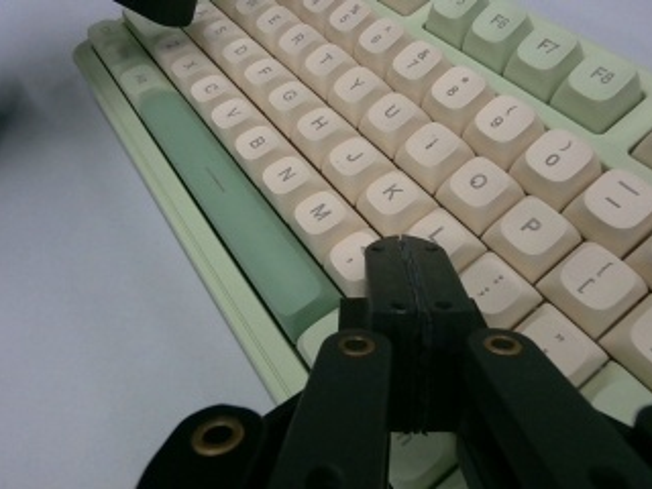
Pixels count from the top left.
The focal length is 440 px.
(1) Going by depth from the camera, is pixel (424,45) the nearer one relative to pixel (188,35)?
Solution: Yes
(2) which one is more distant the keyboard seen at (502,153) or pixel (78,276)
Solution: Pixel (78,276)
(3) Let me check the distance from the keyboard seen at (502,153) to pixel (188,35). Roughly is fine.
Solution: 0.15 m
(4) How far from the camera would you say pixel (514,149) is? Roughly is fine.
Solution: 0.12 m
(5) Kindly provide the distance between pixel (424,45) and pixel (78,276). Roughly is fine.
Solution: 0.15 m
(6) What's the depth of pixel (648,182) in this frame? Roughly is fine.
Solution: 0.11 m
